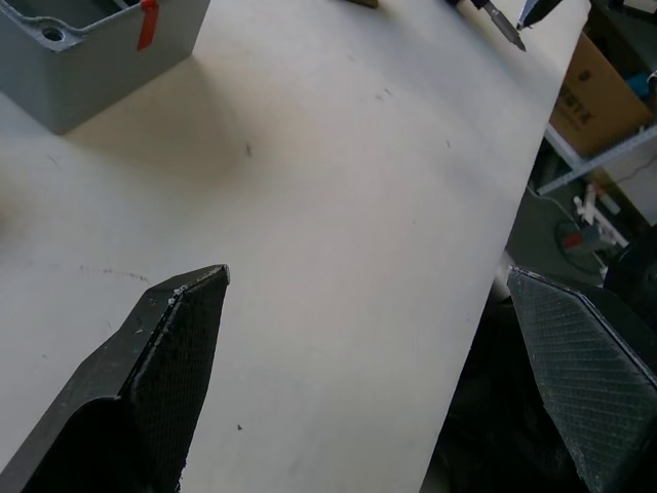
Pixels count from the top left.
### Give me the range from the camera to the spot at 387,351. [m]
0.188 meters

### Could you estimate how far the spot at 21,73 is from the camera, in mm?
130 millimeters

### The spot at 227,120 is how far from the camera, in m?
0.184 meters

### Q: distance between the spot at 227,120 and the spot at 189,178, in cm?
3.7 centimeters

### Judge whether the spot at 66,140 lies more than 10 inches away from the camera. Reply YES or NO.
NO

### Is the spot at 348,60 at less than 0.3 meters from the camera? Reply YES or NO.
YES

